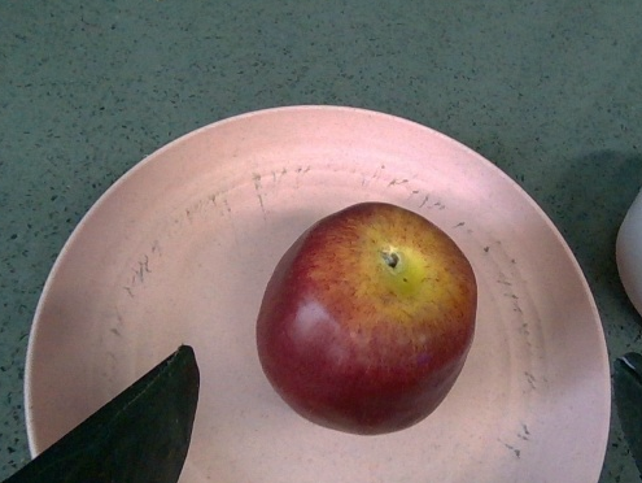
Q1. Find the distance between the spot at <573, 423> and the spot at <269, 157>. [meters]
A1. 0.183 m

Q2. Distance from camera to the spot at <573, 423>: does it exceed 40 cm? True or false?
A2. false

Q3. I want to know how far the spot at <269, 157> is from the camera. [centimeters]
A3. 26.3 cm

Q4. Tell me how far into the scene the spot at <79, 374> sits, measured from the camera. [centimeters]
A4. 19.8 cm

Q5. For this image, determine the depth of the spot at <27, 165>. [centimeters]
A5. 26.4 cm

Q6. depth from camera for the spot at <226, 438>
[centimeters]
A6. 20.0 cm

